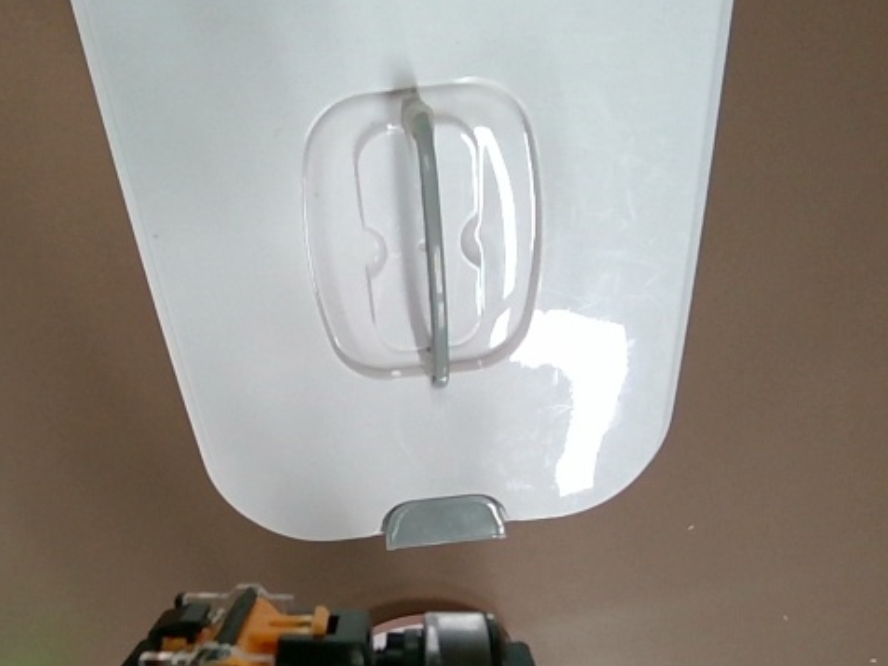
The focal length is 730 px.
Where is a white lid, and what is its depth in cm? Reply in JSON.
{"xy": [256, 86], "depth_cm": 26.7}
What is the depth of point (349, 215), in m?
0.295
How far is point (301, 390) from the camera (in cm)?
33.9
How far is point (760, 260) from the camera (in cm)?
47.3
